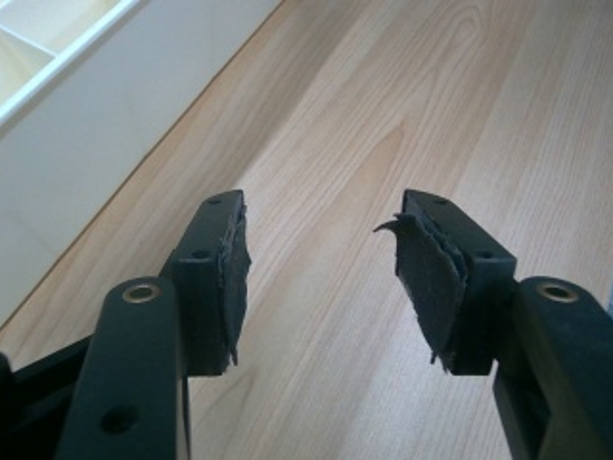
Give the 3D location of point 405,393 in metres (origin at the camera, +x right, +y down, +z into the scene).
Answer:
(0.039, 0.064, 0.164)

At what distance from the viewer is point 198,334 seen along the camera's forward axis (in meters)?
0.081

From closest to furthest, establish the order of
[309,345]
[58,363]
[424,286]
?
[58,363]
[424,286]
[309,345]

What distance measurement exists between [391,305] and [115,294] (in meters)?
0.131

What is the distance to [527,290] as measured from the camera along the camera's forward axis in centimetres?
7.3

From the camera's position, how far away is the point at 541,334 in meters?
0.065

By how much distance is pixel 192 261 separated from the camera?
7.6 cm

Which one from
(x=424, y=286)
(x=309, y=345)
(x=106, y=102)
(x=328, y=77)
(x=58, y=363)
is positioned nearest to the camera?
(x=58, y=363)

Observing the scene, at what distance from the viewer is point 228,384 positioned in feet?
0.515

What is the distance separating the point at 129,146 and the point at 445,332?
0.144 meters

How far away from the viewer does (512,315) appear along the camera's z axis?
76 millimetres

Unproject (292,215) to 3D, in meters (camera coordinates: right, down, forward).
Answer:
(-0.007, -0.007, 0.190)

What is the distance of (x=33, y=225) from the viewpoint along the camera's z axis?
138 mm

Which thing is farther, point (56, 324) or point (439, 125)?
point (439, 125)

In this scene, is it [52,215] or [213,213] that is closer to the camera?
[213,213]

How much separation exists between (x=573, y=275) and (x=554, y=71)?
0.131 m

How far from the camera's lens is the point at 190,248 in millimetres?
81

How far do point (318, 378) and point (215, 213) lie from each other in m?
0.094

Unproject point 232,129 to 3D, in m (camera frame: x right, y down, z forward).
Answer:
(-0.037, -0.050, 0.206)

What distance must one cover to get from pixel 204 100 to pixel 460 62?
0.493 feet

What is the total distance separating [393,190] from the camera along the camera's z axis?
0.665 feet

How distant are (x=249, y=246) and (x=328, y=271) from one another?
3.6 centimetres

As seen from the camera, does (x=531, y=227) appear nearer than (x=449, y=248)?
No
